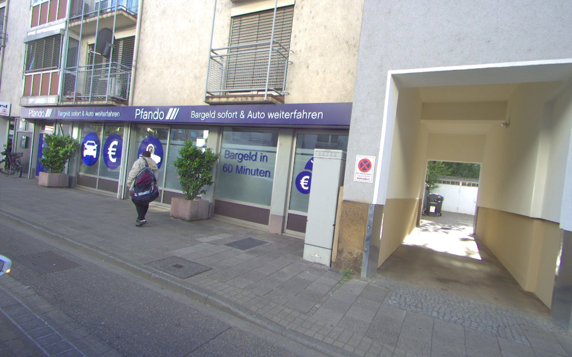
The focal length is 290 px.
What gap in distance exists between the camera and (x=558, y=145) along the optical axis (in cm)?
451

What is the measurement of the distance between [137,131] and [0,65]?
11.3 meters

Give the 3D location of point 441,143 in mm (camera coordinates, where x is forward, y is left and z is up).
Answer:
(13306, -6977, 1892)

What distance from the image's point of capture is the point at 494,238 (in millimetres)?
8431

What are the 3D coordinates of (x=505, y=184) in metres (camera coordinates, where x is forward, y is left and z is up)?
(7.44, -5.51, 0.06)

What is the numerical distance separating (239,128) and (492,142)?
8902 mm

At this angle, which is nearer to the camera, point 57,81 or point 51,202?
point 51,202

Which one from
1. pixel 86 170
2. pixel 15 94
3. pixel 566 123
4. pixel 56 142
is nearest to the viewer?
pixel 566 123

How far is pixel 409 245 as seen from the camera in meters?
7.83

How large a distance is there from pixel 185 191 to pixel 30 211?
3.44m

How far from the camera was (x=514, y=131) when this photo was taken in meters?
7.08

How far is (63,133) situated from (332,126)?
11.5 m

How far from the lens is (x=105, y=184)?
1028cm

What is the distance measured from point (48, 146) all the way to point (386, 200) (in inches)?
553

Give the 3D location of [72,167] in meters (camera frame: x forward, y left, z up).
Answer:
(11.24, 8.19, 0.69)

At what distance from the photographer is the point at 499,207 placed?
774 centimetres

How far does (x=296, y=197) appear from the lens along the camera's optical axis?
691cm

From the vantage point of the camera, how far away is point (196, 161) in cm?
718

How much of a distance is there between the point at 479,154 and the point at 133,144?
44.6 ft

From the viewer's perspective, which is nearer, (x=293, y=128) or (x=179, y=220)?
(x=293, y=128)

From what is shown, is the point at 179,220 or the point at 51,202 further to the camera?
the point at 51,202

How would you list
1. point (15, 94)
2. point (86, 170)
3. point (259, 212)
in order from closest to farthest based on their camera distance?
point (259, 212), point (86, 170), point (15, 94)

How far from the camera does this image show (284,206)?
688 centimetres
